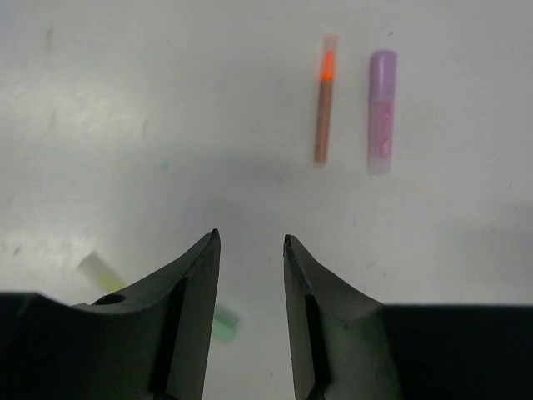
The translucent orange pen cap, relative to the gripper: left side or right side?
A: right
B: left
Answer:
A
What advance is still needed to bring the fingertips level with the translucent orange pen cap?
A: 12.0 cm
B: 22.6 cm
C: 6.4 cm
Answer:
B
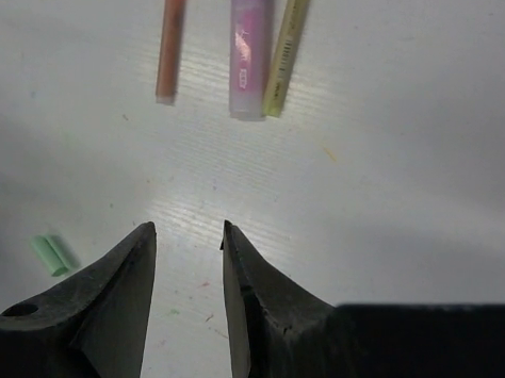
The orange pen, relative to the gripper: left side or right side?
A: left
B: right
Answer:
A
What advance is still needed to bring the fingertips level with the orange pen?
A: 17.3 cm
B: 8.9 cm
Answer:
A
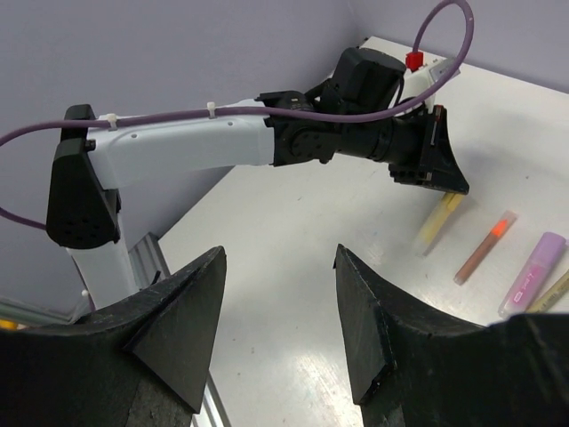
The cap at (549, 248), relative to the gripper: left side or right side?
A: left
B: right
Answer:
B
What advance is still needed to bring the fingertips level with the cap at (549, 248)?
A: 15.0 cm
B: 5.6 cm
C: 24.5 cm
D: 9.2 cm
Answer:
A
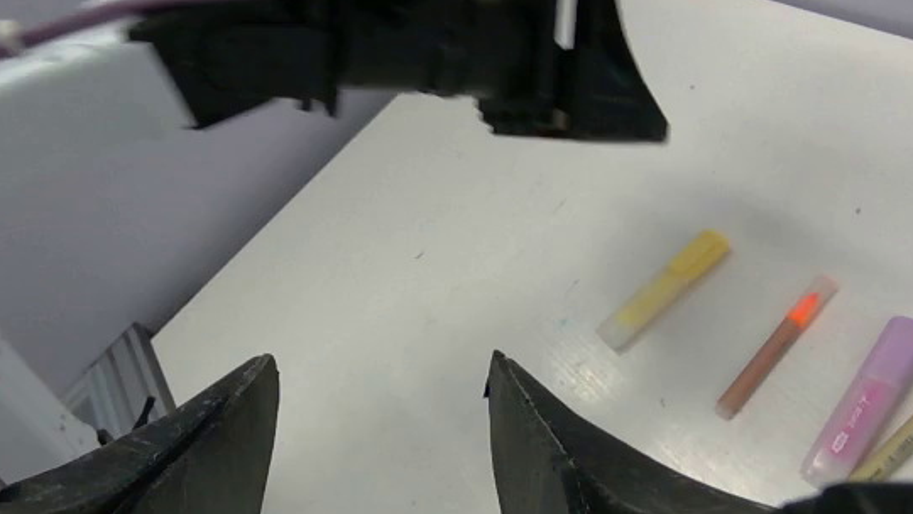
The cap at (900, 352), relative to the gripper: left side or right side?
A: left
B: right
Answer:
B
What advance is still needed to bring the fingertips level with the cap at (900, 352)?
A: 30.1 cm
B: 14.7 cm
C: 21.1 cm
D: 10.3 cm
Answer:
B
